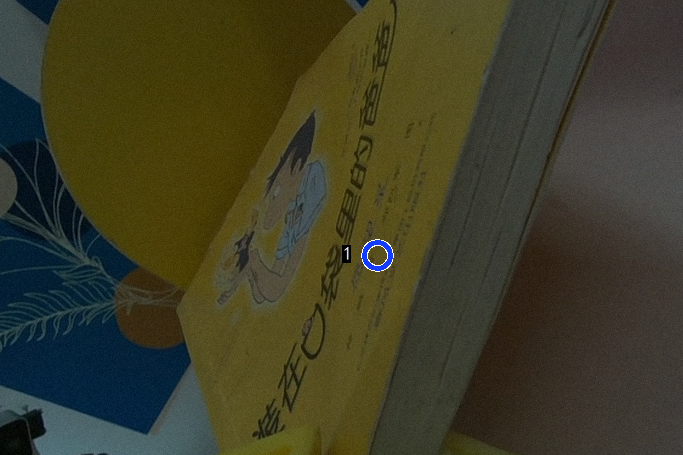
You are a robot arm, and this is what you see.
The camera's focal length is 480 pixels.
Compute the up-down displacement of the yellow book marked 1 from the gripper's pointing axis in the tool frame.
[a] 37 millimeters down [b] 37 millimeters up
b
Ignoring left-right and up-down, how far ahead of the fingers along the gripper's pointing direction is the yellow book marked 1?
11 millimeters
